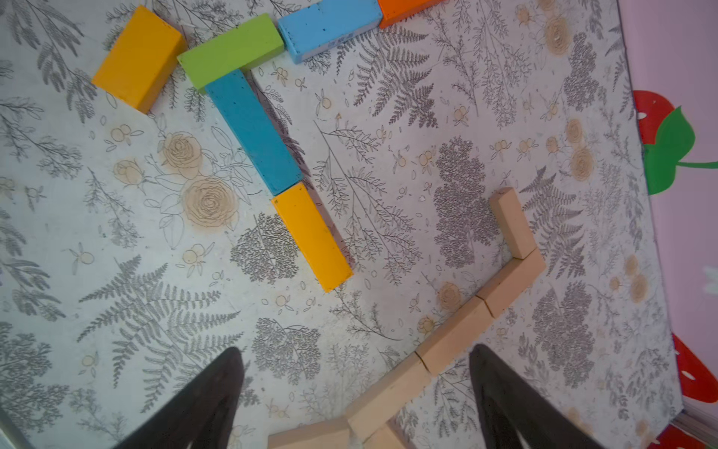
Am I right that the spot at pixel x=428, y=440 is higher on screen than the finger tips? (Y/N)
N.

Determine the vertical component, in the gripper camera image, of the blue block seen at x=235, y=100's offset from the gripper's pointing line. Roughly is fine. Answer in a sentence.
Offset is 0.08 meters up.

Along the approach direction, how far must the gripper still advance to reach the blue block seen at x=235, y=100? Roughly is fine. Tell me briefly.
0.15 meters in the pointing direction.

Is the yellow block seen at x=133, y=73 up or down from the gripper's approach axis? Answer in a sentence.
The gripper should go up.

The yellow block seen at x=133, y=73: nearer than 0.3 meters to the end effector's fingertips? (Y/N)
Y

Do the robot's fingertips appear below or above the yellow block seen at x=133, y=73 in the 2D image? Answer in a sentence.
In the 2D image, the robot's fingertips are below the yellow block seen at x=133, y=73.

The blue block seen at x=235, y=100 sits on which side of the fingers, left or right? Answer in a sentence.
That's left.

